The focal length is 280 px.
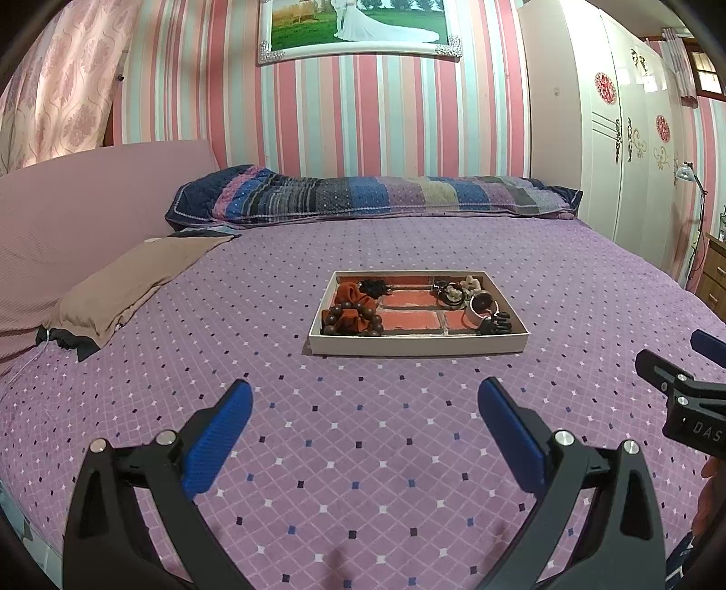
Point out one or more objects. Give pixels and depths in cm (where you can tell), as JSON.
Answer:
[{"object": "rust scrunchie", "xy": [351, 295], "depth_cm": 48.4}, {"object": "white tray", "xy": [417, 343], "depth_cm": 38.6}, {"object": "round white bangle", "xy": [479, 308]}, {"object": "striped pillow", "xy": [372, 196], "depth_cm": 120.4}, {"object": "white wardrobe", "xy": [625, 149]}, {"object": "brown cloth", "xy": [131, 281], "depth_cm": 61.0}]

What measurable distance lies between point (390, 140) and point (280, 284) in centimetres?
145.9

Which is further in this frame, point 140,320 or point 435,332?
point 140,320

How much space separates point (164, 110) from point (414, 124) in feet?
5.27

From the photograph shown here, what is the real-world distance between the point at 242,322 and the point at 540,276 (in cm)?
71.0

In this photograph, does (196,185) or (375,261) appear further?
(196,185)

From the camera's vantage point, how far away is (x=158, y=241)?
905 millimetres

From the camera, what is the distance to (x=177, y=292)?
2.084 feet

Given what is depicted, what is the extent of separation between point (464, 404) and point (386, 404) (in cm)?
9.7

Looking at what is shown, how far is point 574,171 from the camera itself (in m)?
1.18

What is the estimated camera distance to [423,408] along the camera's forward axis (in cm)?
31.1

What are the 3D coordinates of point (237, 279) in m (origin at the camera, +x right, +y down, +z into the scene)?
(-0.327, -0.047, 0.678)

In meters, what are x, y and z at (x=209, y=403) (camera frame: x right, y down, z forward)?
(-0.203, 0.139, 0.311)

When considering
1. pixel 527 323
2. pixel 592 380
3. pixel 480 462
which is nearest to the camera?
pixel 480 462

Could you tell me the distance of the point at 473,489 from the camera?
0.21 meters

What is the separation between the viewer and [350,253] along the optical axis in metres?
0.81

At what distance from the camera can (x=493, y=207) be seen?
1.22 m

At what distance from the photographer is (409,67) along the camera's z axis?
1373mm
